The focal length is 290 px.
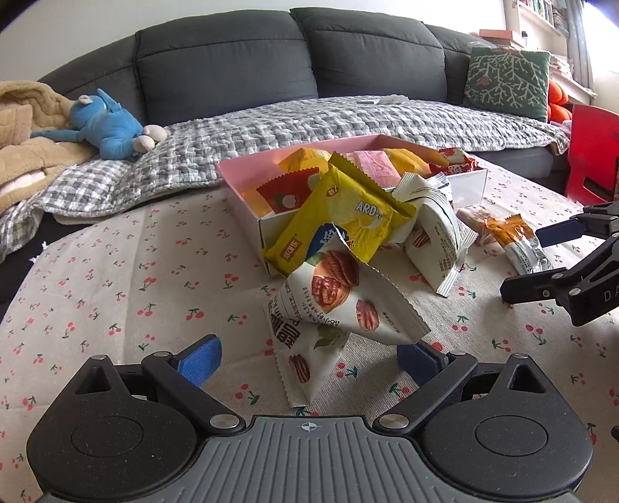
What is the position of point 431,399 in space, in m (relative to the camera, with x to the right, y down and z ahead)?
(0.033, 0.036, 0.068)

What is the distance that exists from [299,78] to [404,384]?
0.953 metres

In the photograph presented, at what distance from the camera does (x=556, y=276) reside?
125 mm

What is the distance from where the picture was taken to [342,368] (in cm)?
14.9

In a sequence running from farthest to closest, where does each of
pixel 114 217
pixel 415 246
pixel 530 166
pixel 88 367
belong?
pixel 530 166, pixel 114 217, pixel 415 246, pixel 88 367

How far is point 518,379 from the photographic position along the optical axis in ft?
0.243

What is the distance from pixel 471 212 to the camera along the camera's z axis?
0.230 meters

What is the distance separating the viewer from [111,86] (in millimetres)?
615

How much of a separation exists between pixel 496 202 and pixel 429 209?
0.201 m

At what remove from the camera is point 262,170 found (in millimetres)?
353

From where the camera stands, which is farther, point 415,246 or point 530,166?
point 530,166

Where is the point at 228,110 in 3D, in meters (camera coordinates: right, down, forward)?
(-0.244, -0.467, 0.748)

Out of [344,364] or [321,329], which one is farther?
[344,364]

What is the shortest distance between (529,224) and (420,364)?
25.5 centimetres

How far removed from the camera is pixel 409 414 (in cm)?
6.3

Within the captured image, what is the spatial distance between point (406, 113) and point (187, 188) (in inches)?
16.08

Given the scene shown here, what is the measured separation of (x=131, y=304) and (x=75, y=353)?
0.064 meters

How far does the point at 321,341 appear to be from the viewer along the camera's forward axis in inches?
5.12

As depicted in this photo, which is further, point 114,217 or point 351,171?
point 114,217

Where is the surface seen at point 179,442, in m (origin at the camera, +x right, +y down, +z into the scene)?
(-0.029, 0.038, 0.050)

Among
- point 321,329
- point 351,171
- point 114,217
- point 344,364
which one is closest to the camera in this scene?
point 321,329

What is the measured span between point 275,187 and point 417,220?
10.2 cm

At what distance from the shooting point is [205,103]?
28.28 inches
